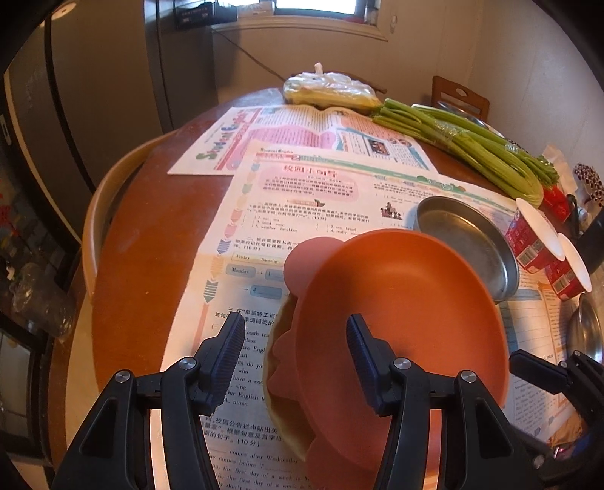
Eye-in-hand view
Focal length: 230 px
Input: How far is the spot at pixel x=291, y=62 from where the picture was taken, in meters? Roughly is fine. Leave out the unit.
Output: 0.91
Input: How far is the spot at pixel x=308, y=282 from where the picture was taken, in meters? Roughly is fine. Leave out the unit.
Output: 0.12
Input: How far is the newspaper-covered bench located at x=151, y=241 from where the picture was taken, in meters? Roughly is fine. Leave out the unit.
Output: 0.19
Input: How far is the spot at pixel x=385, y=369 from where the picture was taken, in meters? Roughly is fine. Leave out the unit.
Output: 0.07
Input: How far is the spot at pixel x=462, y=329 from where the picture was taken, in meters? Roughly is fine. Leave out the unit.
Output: 0.12
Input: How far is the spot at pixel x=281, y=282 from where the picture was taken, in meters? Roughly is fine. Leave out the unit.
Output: 0.17
